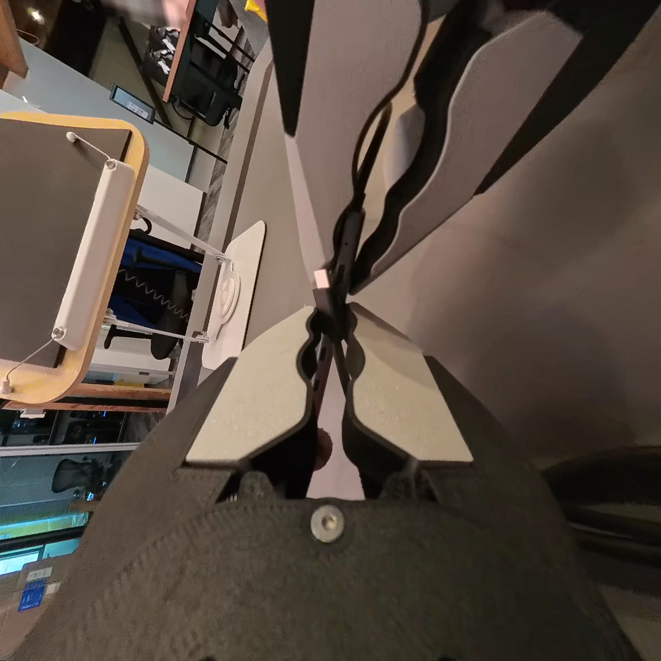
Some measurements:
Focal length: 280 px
> Range to pixel (327, 331) in millimeters?
122 mm
> What distance separates pixel (423, 464) from the camera in millimeters?
62 mm
> Now find how far pixel (327, 331) is from pixel (547, 312). Report lengths in millimeters.
96 mm
> Does pixel (547, 312) lie beyond 69 mm of the camera? Write 1 for yes and 0 for no.
1
> What's the distance from my viewpoint to pixel (554, 451) in millimeters?
110 mm
> Estimate depth: pixel (43, 97). Report lengths in millimeters.
4525 mm
> Looking at this photo, what's the depth of pixel (312, 49) in millimeters?
66 mm
> How long would a straight line from pixel (43, 97) to pixel (224, 324) be in millimeters?
7175 mm
